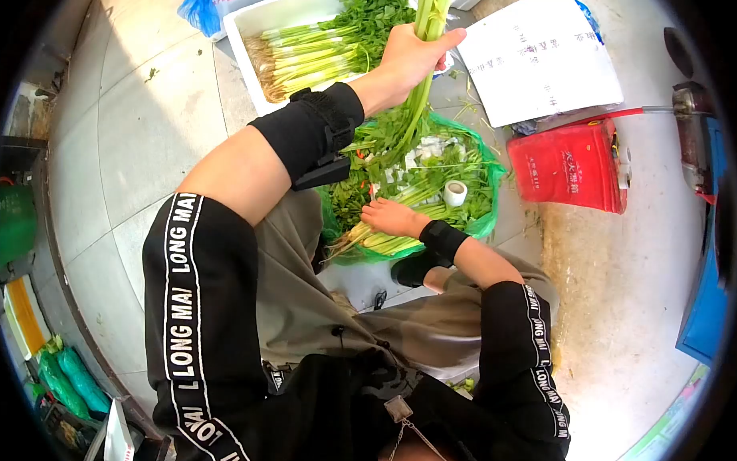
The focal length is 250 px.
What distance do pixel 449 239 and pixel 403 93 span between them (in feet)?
0.96

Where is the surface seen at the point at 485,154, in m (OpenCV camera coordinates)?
(0.391, -0.253, 0.717)

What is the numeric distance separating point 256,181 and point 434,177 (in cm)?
59.5

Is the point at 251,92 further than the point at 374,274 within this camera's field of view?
No

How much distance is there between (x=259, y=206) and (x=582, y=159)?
3.124 feet

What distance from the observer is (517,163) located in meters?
0.92

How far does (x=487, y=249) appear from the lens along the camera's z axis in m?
0.39

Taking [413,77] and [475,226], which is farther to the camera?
[475,226]

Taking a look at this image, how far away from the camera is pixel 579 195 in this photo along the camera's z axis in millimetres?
648

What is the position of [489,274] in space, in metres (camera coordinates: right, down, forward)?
(0.199, 0.071, 0.362)

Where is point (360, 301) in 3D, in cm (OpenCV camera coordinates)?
(-2.8, 25.2, 83.8)

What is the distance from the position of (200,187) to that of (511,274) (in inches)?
16.41

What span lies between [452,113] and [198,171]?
0.93 meters

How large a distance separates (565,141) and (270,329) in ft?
3.40

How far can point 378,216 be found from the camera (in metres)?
0.57

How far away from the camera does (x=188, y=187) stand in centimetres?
14.1

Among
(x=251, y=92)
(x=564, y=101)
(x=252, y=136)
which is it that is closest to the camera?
(x=252, y=136)

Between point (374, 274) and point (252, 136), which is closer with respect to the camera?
point (252, 136)

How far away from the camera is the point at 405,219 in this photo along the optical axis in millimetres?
531

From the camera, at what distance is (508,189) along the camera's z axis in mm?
965

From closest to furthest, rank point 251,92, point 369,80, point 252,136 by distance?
point 252,136, point 369,80, point 251,92

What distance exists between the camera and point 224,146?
0.15 metres

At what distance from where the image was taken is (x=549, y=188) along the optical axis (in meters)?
0.80
